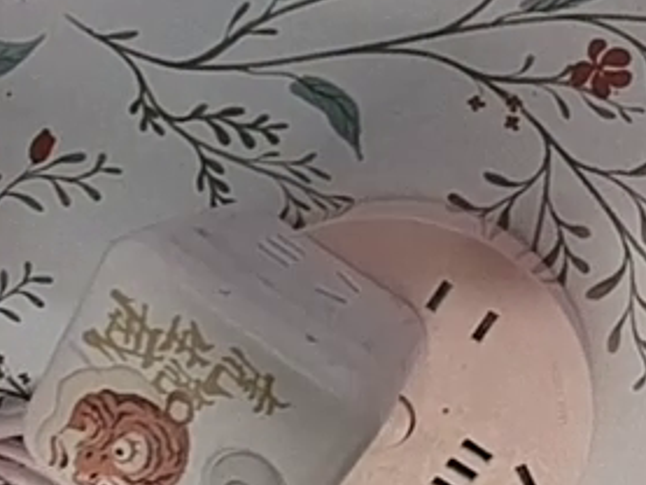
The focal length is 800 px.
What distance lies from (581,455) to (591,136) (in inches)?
3.16

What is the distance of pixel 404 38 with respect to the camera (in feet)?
0.66

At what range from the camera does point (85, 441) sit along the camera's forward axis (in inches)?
5.59

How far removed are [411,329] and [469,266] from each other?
2.3 centimetres

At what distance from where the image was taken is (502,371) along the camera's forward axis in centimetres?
18.0

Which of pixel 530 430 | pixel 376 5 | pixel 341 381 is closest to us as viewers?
pixel 341 381

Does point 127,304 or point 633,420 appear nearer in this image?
point 127,304

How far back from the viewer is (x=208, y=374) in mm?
132

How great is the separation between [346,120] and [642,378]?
0.349ft

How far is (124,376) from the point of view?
5.40 inches

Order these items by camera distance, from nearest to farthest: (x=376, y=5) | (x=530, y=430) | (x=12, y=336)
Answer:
(x=530, y=430), (x=376, y=5), (x=12, y=336)

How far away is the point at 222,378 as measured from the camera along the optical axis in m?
0.13

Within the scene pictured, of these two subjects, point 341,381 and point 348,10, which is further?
point 348,10

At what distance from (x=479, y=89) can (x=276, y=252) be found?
7.6 centimetres

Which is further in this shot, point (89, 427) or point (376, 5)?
point (376, 5)

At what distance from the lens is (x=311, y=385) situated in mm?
129

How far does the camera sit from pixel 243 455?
0.437ft

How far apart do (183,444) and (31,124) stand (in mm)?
137

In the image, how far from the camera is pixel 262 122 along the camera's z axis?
215 millimetres

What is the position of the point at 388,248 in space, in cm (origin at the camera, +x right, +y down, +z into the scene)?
(1.5, 0.1, 18.3)

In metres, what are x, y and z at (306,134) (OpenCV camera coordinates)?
(-0.004, -0.029, 0.212)

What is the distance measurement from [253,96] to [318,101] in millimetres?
19

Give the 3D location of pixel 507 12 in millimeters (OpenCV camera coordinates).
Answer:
(47, -58, 195)
